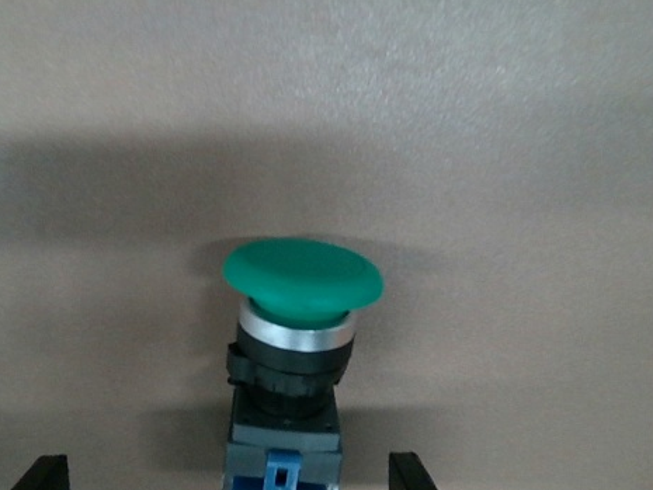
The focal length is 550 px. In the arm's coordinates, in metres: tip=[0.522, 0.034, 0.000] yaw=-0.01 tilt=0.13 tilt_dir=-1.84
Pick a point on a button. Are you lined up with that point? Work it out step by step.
Button: at (287, 391)
Spot straight below the gripper: (228, 463)
Gap right in the picture ≈ 0.018 m
Gap up in the picture ≈ 0.036 m
Picture right, in the arm's axes = (cos(yaw), sin(yaw)) = (cos(-0.01), sin(-0.01)) = (1.000, -0.010)
Picture up, in the arm's axes = (-sin(yaw), cos(yaw)) = (0.010, 1.000)
Move = gap right × picture right + gap up × picture up = 0.018 × (1.000, -0.010) + 0.036 × (0.010, 1.000) = (0.018, 0.036) m
Goal = tip + move = (0.522, 0.034) + (0.018, 0.036) = (0.540, 0.070) m
Distance to move = √(0.018² + 0.036²) = 0.040 m
Lined up (within 0.02 m)? 0.040 ≥ 0.02, so no
